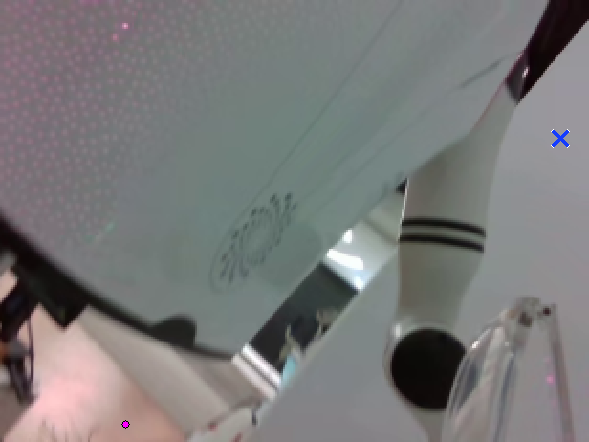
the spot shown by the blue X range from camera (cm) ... 81.1
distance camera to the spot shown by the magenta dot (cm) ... 325.6
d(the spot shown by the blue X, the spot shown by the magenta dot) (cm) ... 309.0
